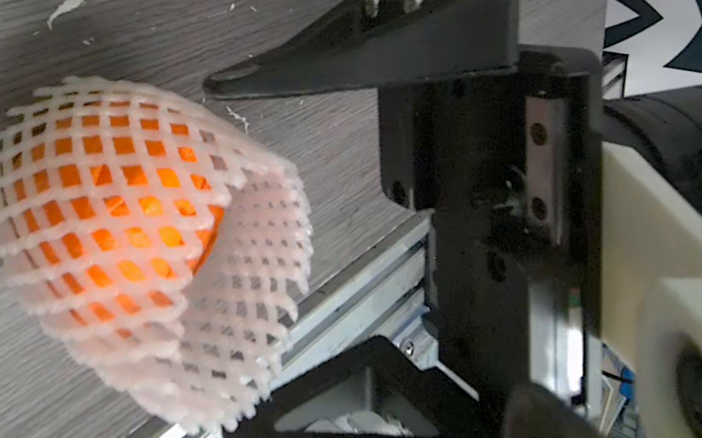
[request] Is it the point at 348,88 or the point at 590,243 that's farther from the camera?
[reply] point at 590,243
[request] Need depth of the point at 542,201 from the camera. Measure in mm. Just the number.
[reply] 196
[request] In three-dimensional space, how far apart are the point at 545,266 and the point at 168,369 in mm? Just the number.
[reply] 103
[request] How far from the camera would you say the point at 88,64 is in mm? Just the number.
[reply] 197
